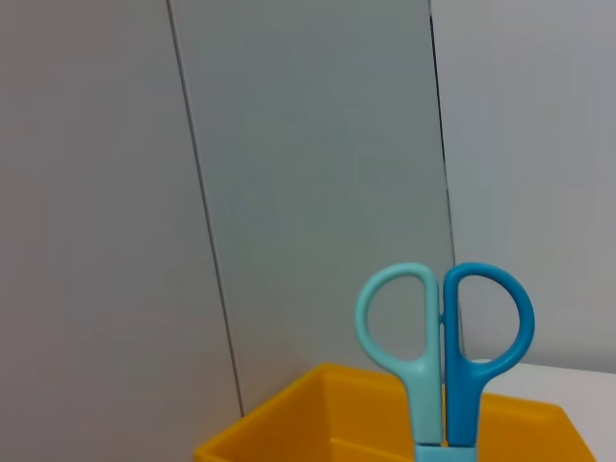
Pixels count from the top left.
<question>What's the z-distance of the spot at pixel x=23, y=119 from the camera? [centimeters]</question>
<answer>About 29.1 centimeters</answer>
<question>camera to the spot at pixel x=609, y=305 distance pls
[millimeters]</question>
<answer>About 654 millimeters</answer>
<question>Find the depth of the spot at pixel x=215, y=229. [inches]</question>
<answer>About 15.6 inches</answer>
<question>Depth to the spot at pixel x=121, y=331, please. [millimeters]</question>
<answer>About 333 millimeters</answer>
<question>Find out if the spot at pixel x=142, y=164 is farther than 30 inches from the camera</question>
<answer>No</answer>
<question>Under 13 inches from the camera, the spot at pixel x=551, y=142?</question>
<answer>No</answer>
